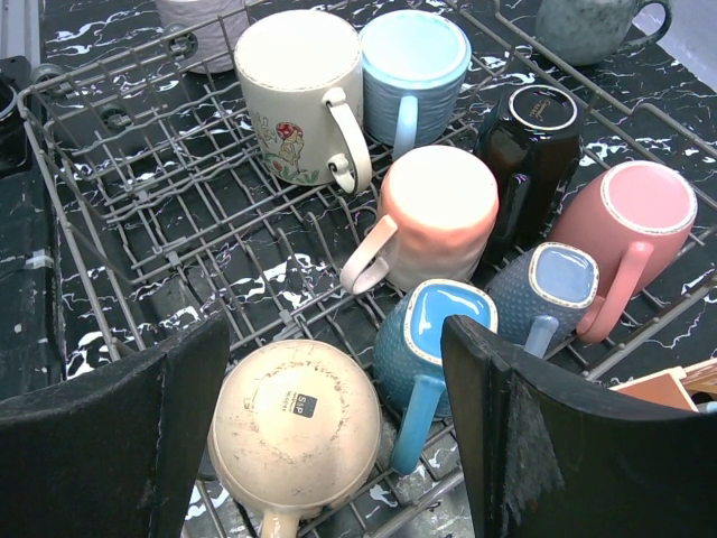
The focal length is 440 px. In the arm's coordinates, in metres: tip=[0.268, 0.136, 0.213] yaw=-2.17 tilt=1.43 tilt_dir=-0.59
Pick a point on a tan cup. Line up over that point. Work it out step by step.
Tan cup: pixel (295, 434)
Where the gripper would land: (346, 401)
Error right in the picture ≈ -0.026 m
Error up in the picture ≈ -0.017 m
Picture right, in the arm's axes = (cos(yaw), sin(yaw)) = (cos(-2.17), sin(-2.17)) = (-0.564, -0.826)
Picture up, in the arm's axes = (-sin(yaw), cos(yaw)) = (0.826, -0.564)
Move = error right × picture right + error up × picture up = -0.026 × (-0.564, -0.826) + (-0.017) × (0.826, -0.564) = (0.001, 0.031) m
Target = tip + move = (0.268, 0.136) + (0.001, 0.031) = (0.269, 0.167) m
Distance to move = √(0.001² + 0.031²) = 0.031 m
Lined up before moving (within 0.02 m)? 0.031 ≥ 0.02, so no
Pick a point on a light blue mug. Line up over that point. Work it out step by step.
Light blue mug: pixel (407, 350)
Where the gripper would land: (346, 401)
Error right in the picture ≈ 0.033 m
Error up in the picture ≈ 0.025 m
Picture right, in the arm's axes = (cos(yaw), sin(yaw)) = (cos(-2.17), sin(-2.17)) = (-0.564, -0.826)
Picture up, in the arm's axes = (-sin(yaw), cos(yaw)) = (0.826, -0.564)
Move = error right × picture right + error up × picture up = 0.033 × (-0.564, -0.826) + 0.025 × (0.826, -0.564) = (0.002, -0.041) m
Target = tip + move = (0.268, 0.136) + (0.002, -0.041) = (0.270, 0.095) m
Distance to move = √(0.002² + (-0.041)²) = 0.041 m
Lined up before moving (within 0.02 m)? 0.041 ≥ 0.02, so no
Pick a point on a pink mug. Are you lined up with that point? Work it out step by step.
Pink mug: pixel (631, 219)
Where the gripper would land: (346, 401)
Error right in the picture ≈ 0.177 m
Error up in the picture ≈ 0.105 m
Picture right, in the arm's axes = (cos(yaw), sin(yaw)) = (cos(-2.17), sin(-2.17)) = (-0.564, -0.826)
Picture up, in the arm's axes = (-sin(yaw), cos(yaw)) = (0.826, -0.564)
Move = error right × picture right + error up × picture up = 0.177 × (-0.564, -0.826) + 0.105 × (0.826, -0.564) = (-0.013, -0.205) m
Target = tip + move = (0.268, 0.136) + (-0.013, -0.205) = (0.255, -0.069) m
Distance to move = √((-0.013)² + (-0.205)²) = 0.205 m
Lined up (within 0.02 m)? 0.205 ≥ 0.02, so no
